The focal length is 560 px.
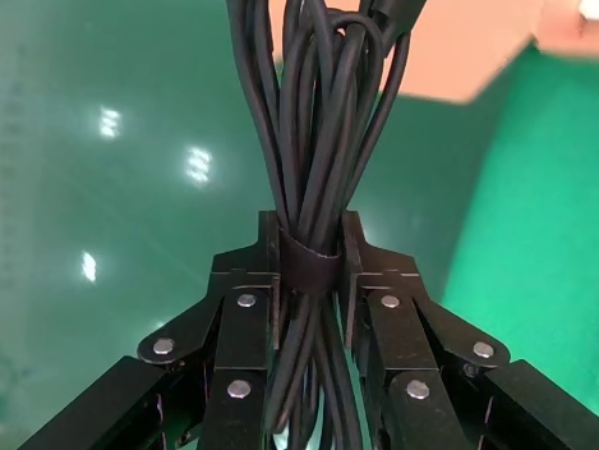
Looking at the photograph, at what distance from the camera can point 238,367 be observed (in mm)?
99

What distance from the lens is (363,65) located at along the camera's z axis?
13.9cm

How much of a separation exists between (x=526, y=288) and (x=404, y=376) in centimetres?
26.0

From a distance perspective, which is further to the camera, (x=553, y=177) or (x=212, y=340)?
(x=553, y=177)

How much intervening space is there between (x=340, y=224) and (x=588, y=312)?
0.212 meters

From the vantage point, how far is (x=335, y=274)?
152 millimetres

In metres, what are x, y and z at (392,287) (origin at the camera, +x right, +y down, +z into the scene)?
(0.022, 0.014, 0.131)

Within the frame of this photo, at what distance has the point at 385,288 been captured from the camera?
13.1 centimetres

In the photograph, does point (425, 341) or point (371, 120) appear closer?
point (425, 341)

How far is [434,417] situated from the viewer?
0.088 m

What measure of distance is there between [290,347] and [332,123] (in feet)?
0.200

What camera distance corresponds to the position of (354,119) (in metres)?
0.140

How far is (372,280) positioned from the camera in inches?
5.31

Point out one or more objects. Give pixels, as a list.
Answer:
- cable (317, 60)

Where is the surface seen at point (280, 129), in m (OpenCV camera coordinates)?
(-0.005, -0.025, 0.146)

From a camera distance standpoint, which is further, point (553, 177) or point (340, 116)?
point (553, 177)

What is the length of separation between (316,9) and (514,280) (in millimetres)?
254

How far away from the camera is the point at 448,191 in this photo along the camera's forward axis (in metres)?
0.373
